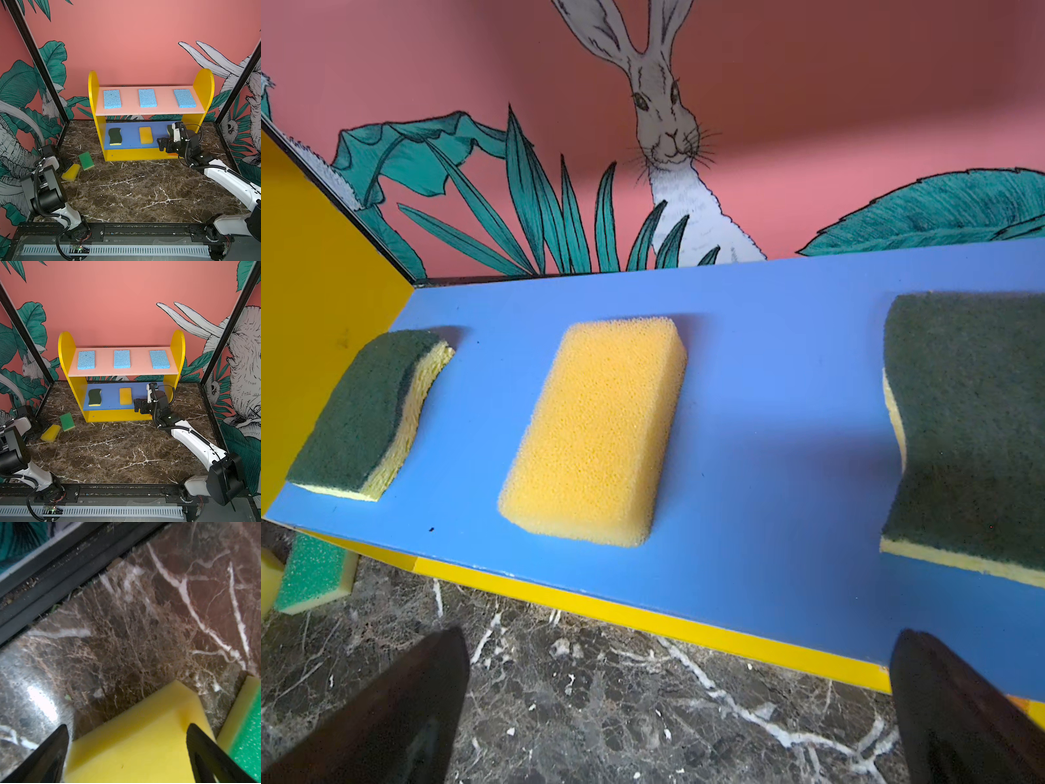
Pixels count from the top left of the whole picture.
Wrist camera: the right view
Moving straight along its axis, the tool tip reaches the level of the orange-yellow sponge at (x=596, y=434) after 12.2 cm.
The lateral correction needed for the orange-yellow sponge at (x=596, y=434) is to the left.
